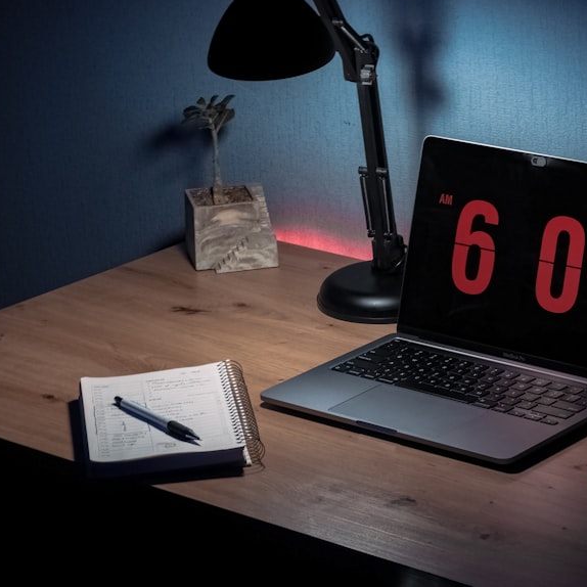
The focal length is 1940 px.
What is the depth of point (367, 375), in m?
1.85
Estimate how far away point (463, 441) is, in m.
1.72
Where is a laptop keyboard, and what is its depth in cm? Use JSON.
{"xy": [473, 381], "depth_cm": 183.7}
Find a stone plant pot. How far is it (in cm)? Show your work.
Position in the image: (229, 230)
Opposite edges: (184, 210), (278, 254)
Apparent span = sqrt((278 - 184)^2 + (254 - 210)^2) = 104 px
True span ≈ 11.6 cm
Depth = focal length * true span / apparent span = 1940 * 11.6 / 104 = 216.4 cm
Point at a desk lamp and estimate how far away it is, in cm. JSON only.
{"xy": [304, 49], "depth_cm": 189.1}
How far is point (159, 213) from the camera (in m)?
2.40
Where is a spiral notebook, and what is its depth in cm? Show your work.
Position in the image: (178, 403)
Opposite edges: (80, 427), (254, 417)
Apparent span = sqrt((254 - 80)^2 + (427 - 417)^2) = 174 px
True span ≈ 15.7 cm
Depth = focal length * true span / apparent span = 1940 * 15.7 / 174 = 175.0 cm
